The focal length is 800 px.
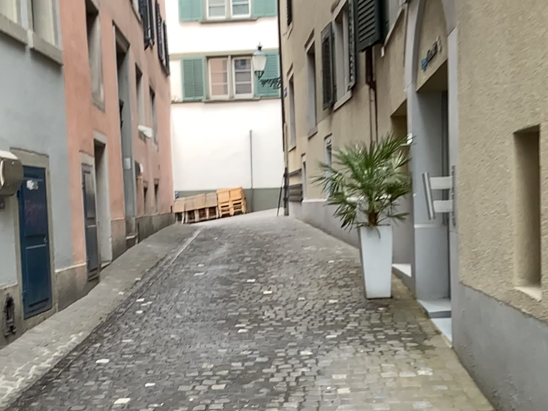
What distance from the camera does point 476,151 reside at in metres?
4.62

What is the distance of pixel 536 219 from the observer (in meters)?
3.44

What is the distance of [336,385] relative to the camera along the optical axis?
4.92 m

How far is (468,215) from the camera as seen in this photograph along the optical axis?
484cm

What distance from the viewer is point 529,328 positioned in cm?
350
